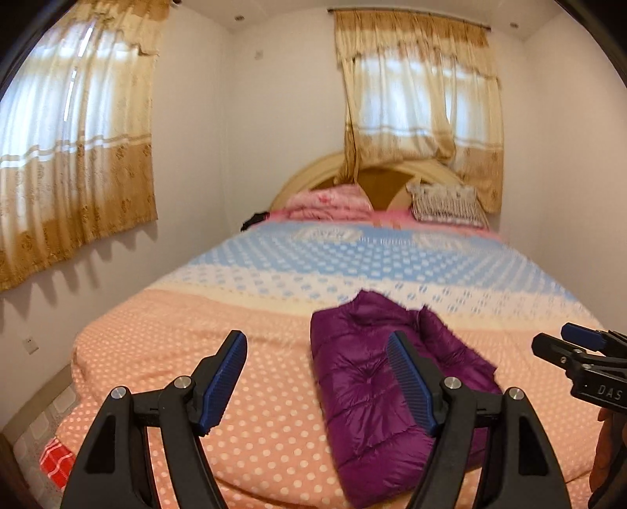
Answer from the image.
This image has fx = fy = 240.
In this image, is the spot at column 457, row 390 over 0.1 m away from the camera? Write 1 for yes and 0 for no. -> 0
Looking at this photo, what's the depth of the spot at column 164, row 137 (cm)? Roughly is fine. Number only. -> 130
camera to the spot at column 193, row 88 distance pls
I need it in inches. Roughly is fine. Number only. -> 55
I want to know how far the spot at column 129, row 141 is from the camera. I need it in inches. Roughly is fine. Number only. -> 39
